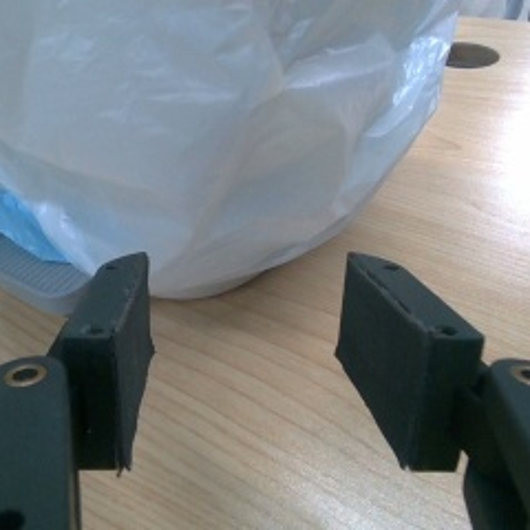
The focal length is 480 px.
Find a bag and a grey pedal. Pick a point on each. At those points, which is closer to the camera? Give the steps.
Bag: pixel (179, 122), depth ≈ 12.5 cm
Grey pedal: pixel (29, 270), depth ≈ 19.1 cm
Compare the depths: 12.5 < 19.1
Closer: bag
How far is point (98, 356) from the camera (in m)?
0.072
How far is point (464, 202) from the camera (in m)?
0.235
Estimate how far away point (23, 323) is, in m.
0.208
